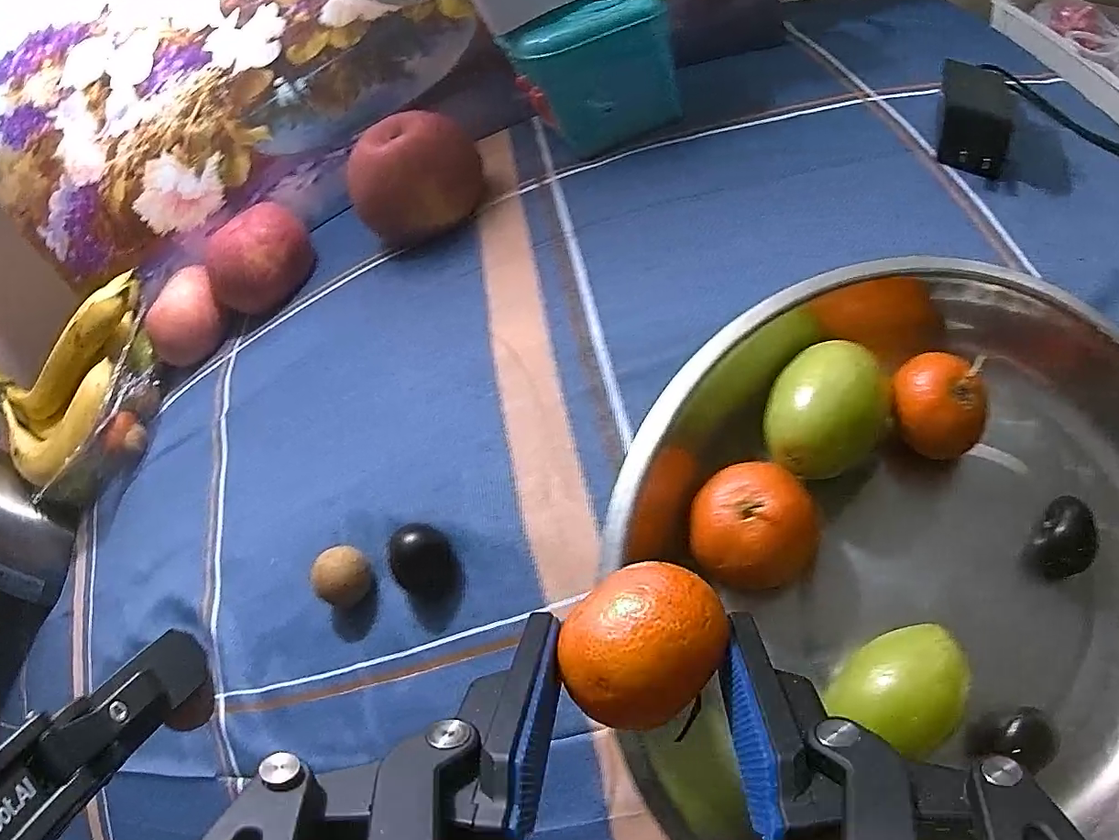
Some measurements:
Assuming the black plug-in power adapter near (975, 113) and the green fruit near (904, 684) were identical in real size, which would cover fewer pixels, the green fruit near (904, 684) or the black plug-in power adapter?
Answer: the black plug-in power adapter
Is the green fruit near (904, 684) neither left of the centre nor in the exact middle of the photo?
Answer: yes
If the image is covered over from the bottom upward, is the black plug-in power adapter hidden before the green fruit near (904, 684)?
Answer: no
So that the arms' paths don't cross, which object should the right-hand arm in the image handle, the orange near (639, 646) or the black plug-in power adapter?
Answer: the black plug-in power adapter
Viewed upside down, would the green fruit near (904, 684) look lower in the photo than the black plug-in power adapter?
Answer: no
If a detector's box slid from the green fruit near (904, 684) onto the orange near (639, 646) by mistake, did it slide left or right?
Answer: left
